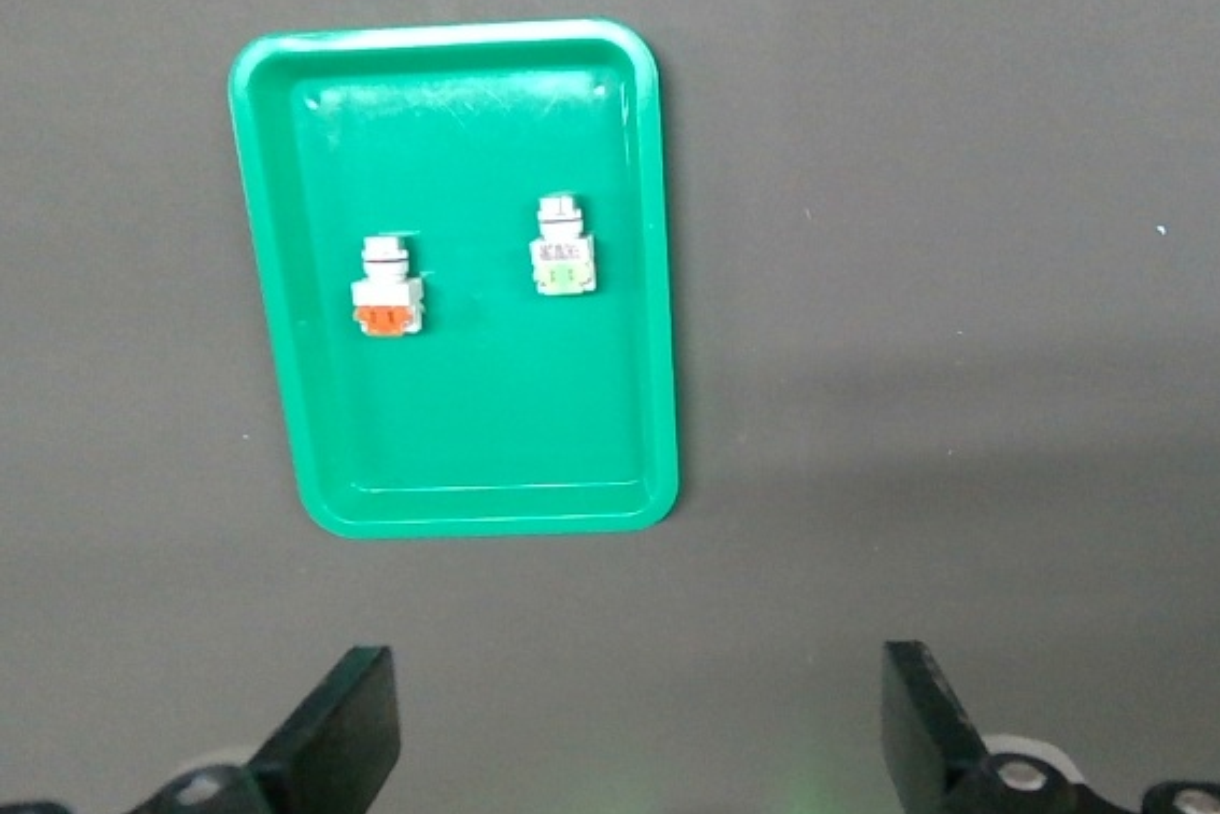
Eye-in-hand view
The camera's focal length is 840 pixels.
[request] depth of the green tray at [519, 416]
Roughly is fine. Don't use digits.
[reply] fifty-nine centimetres
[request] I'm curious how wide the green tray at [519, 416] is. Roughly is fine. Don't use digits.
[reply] twenty-six centimetres
